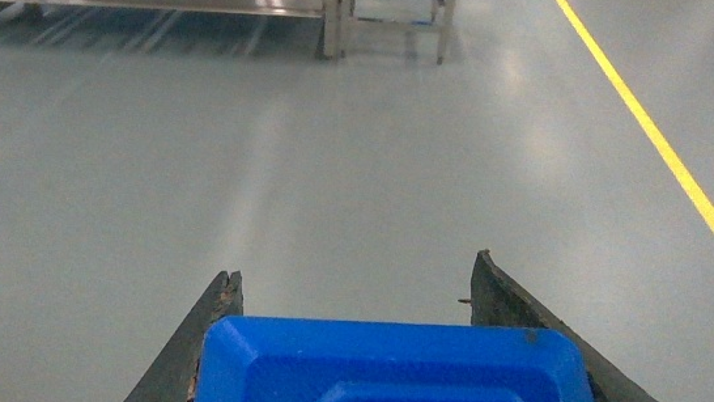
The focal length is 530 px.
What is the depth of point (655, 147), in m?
1.94
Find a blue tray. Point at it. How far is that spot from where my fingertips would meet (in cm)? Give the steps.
Where the fingertips would meet: at (353, 291), depth ≈ 10.0 cm
Blue tray: at (300, 394), depth ≈ 6.0 cm
Forward = object depth - fingertip depth = 6.0 - 10.0 = -4.0 cm
Right of the fingertips ≈ -1.0 cm
Down from the fingertips ≈ 0.3 cm
Total distance = sqrt(forward^2 + right^2 + down^2) = sqrt((-4.0)^2 + (-1.0)^2 + 0.3^2) = 4.1 cm
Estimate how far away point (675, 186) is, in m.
1.76
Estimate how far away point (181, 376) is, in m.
0.06
